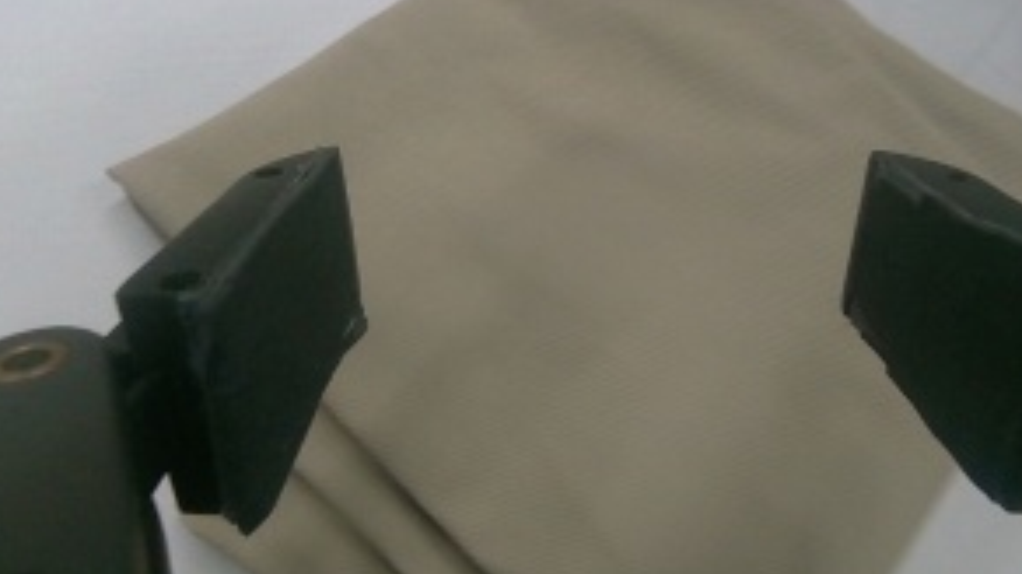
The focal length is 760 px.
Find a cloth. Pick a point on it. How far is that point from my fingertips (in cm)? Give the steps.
Where the fingertips would meet: pixel (583, 240), depth: about 10.8 cm
Cloth: pixel (631, 309), depth: about 15.9 cm
Ahead = object depth - fingertip depth = 15.9 - 10.8 = 5.1 cm
Right of the fingertips: about 1.2 cm
Down from the fingertips: about 1.2 cm
Straight-line distance = sqrt(ahead^2 + right^2 + down^2) = sqrt(5.1^2 + 1.2^2 + 1.2^2) = 5.4 cm
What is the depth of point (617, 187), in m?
0.171
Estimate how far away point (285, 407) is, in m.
0.090
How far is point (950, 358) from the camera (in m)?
0.092
